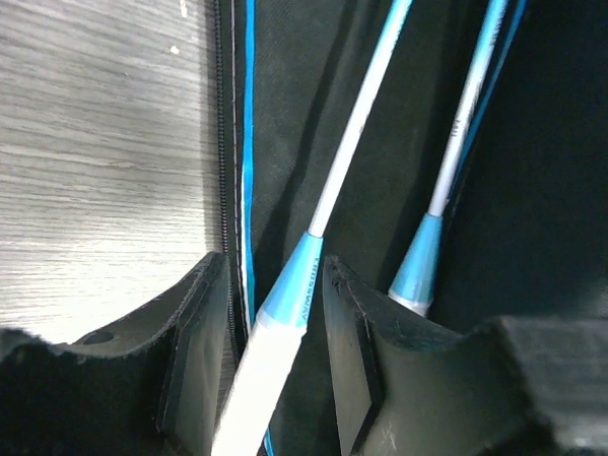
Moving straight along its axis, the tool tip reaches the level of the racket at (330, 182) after 47 mm.
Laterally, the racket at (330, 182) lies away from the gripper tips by 25 mm right.
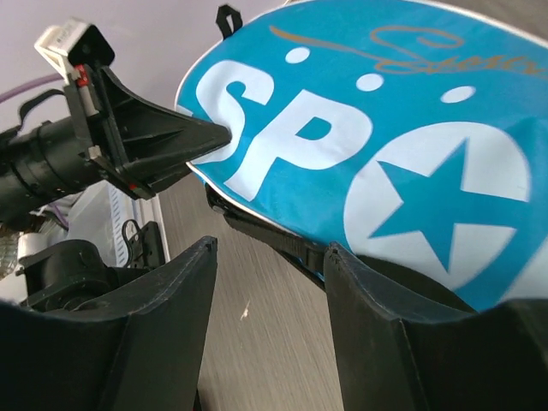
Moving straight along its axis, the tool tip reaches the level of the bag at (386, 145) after 85 mm.
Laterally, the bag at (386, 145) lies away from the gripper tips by 74 mm right.
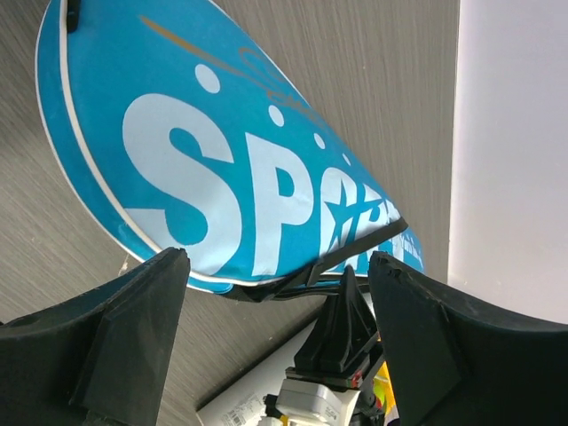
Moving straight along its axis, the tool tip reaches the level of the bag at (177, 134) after 78 mm.
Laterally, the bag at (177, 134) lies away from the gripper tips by 56 mm left.
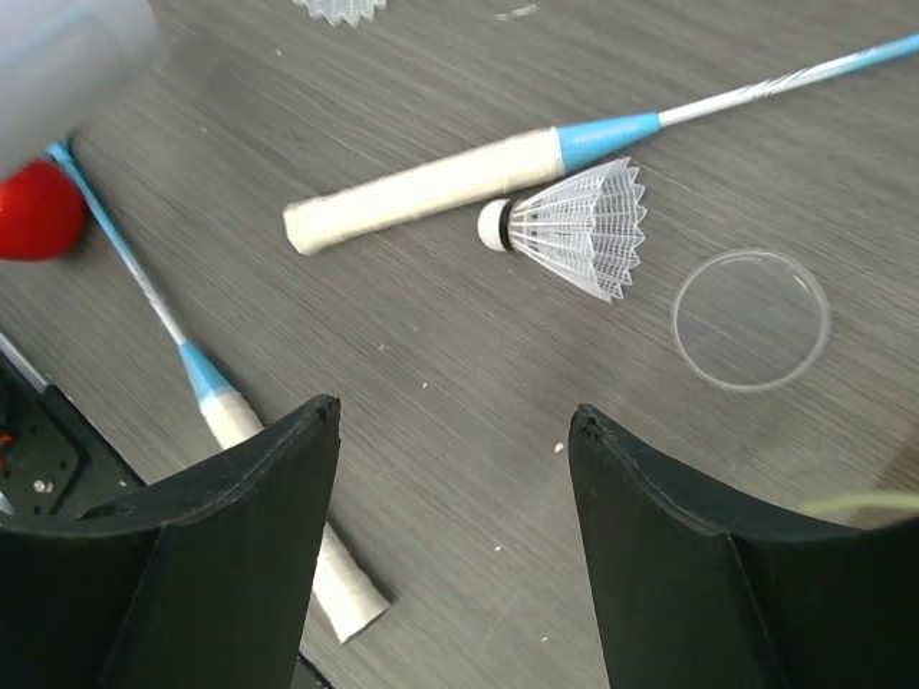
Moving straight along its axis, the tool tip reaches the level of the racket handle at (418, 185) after 173 mm.
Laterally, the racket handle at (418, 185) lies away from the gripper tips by 21 mm left.
